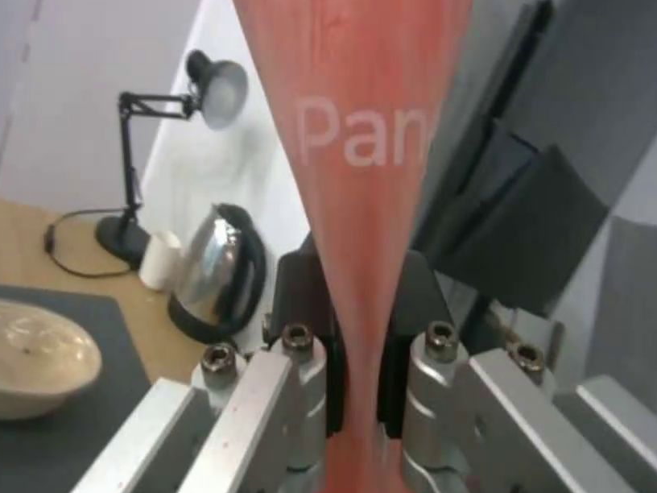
1. In three-dimensional space, how far apart are the surface at <126, 44> and the surface at <122, 118>?
33.0 cm.
2. Find the distance between the surface at <112, 16> and the camera.
116.0 cm.
3. Can you estimate how far the surface at <613, 45> is from the surface at <179, 134>?
111.5 cm.
4. So how far away from us is the surface at <212, 30> in this picture?
117.1 cm.
